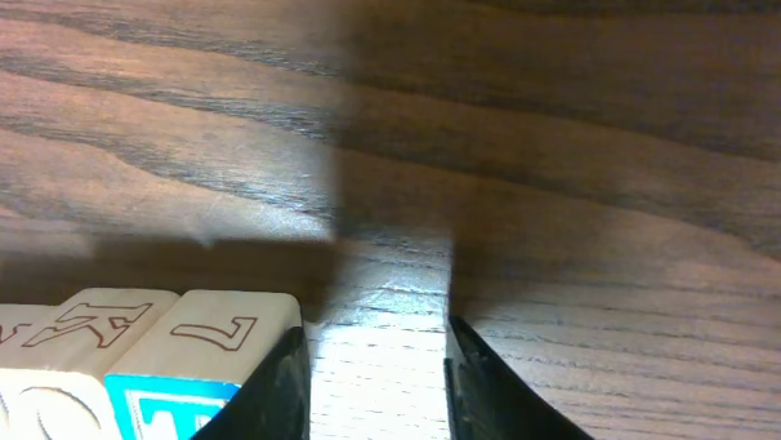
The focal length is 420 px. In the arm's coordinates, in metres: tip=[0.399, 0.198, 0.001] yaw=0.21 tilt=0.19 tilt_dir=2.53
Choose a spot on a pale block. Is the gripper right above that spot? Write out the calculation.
Pale block: pixel (178, 376)
Spot straight below the gripper: (368, 336)
Gap right in the image ≈ -0.033 m
Gap up in the image ≈ 0.006 m, after correcting for the viewing angle (in raw pixels, the point is below the landing spot)
Image right, in the arm's axes = (cos(yaw), sin(yaw)) = (cos(0.21), sin(0.21)) = (0.978, 0.208)
Image up, in the arm's axes = (-sin(yaw), cos(yaw)) = (-0.208, 0.978)
Move = gap right × image right + gap up × image up = -0.033 × (0.978, 0.208) + 0.006 × (-0.208, 0.978) = (-0.034, -0.001) m
Goal = tip + move = (0.399, 0.198) + (-0.034, -0.001) = (0.365, 0.197) m
Length of the move = √((-0.034)² + (-0.001)²) = 0.034 m
Lined up (within 0.02 m)? 0.034 ≥ 0.02, so no
